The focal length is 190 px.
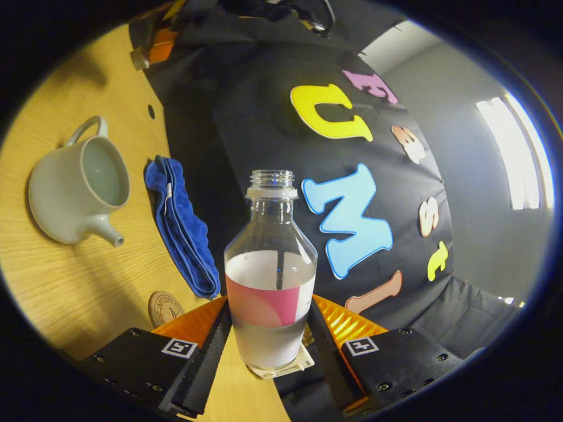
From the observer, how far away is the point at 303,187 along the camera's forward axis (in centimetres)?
57.2

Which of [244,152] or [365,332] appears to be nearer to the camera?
[365,332]

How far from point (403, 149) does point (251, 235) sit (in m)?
0.99

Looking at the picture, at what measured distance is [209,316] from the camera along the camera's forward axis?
94 mm

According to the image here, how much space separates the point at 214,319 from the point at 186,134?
2.002 feet

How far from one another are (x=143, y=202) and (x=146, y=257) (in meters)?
0.12

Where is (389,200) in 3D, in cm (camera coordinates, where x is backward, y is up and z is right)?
(-67.4, 5.2, 43.2)

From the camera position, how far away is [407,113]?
2.730ft

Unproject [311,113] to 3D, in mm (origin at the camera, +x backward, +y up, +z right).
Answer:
(-620, 414, 118)

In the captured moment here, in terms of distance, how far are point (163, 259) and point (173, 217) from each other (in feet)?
0.28

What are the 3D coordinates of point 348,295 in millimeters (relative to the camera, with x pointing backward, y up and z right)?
(-567, -325, 236)

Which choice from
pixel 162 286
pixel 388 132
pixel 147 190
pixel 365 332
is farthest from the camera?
pixel 388 132

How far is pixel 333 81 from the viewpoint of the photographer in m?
0.69

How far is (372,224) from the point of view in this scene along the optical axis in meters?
0.63

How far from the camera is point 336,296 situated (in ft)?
1.82

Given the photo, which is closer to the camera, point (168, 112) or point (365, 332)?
point (365, 332)

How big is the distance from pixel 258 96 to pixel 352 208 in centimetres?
56.7

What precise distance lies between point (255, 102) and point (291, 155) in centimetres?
26.5

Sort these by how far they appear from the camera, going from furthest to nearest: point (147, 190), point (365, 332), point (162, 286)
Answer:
point (147, 190), point (162, 286), point (365, 332)

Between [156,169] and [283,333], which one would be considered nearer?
[283,333]

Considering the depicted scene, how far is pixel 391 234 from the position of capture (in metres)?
0.66

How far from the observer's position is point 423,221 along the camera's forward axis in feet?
2.43

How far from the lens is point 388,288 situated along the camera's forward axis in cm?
62.3
